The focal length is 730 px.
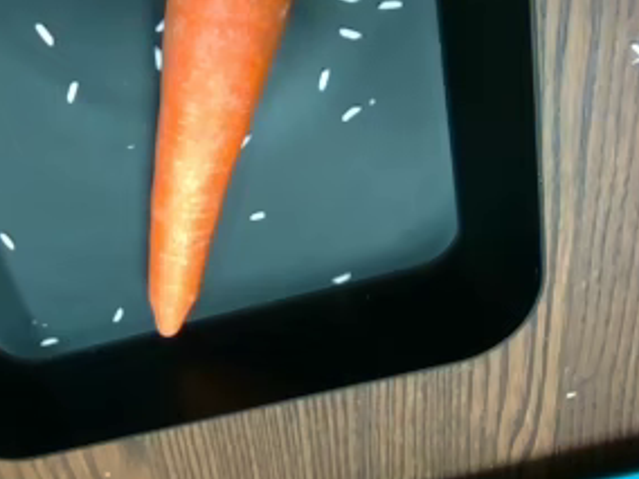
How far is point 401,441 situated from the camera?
297mm

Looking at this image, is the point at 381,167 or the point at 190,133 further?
the point at 381,167

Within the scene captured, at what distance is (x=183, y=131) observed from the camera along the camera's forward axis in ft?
0.643

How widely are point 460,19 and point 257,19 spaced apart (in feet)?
0.200

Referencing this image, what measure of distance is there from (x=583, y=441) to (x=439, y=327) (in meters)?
0.113

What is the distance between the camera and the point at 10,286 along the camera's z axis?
0.230 metres

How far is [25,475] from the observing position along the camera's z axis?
0.898 ft

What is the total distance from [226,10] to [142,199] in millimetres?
72

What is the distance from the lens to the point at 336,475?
30.0 centimetres

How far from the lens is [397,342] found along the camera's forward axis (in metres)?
0.238

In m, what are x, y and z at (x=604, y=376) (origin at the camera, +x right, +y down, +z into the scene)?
(0.105, 0.052, 0.298)

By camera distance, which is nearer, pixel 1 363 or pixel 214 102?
pixel 214 102

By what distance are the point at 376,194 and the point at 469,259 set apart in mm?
37

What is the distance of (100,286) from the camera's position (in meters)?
0.237

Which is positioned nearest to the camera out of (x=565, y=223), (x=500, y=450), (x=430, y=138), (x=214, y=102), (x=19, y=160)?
(x=214, y=102)

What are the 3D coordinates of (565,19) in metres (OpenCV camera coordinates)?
(0.069, -0.063, 0.230)

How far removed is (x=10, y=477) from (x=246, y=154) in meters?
0.165

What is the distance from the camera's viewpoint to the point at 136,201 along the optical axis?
0.226 metres

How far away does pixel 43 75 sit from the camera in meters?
0.203

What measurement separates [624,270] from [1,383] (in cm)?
22.0

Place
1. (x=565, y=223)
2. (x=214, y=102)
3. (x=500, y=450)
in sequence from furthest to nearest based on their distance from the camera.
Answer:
(x=500, y=450) > (x=565, y=223) > (x=214, y=102)

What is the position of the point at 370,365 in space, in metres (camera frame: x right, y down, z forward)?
(0.015, 0.039, 0.230)

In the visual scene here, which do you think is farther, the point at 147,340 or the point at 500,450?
the point at 500,450
